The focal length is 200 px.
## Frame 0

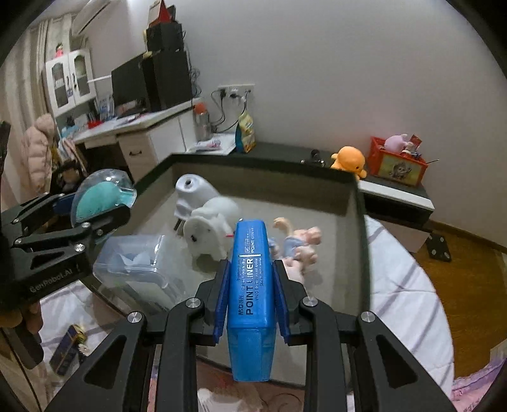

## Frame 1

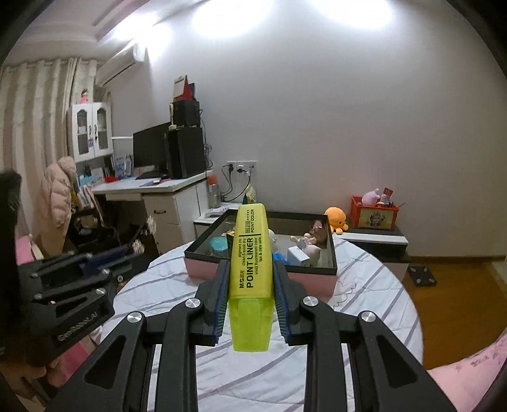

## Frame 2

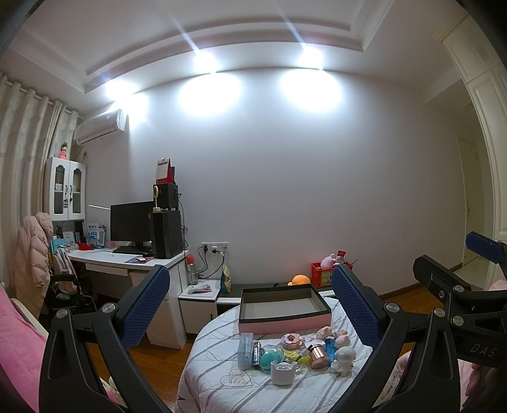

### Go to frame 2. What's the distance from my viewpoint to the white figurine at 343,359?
The camera sees the white figurine at 343,359 at a depth of 0.28 meters.

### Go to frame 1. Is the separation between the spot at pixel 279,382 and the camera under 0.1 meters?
No.

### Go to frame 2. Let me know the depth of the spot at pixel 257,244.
The spot at pixel 257,244 is at a depth of 1.69 meters.

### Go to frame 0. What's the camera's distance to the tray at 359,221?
The distance between the camera and the tray at 359,221 comes out to 0.17 meters.

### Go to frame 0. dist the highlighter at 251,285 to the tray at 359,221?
Measured point to point, the highlighter at 251,285 and the tray at 359,221 are 0.13 meters apart.

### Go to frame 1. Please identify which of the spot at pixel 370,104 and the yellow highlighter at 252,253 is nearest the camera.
When the spot at pixel 370,104 and the yellow highlighter at 252,253 are compared by distance to the camera, the closer is the yellow highlighter at 252,253.

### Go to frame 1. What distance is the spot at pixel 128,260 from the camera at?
The z-distance from the camera to the spot at pixel 128,260 is 0.14 meters.

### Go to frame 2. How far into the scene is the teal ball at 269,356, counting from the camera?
The distance between the camera and the teal ball at 269,356 comes out to 0.35 meters.

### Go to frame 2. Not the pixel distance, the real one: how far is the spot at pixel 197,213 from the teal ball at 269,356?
The straight-line distance between the spot at pixel 197,213 and the teal ball at 269,356 is 1.48 meters.

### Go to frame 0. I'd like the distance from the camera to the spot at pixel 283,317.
The distance from the camera to the spot at pixel 283,317 is 0.07 meters.

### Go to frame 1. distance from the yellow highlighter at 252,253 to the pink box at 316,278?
Going straight from the yellow highlighter at 252,253 to the pink box at 316,278 covers 0.22 meters.

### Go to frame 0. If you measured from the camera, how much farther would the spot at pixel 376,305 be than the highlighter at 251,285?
The additional distance from the camera to the spot at pixel 376,305, beyond the highlighter at 251,285, is 0.05 meters.

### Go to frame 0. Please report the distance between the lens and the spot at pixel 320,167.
The spot at pixel 320,167 has a depth from the camera of 0.23 meters.

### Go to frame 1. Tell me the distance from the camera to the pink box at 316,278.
Measured from the camera, the pink box at 316,278 is 0.29 meters away.

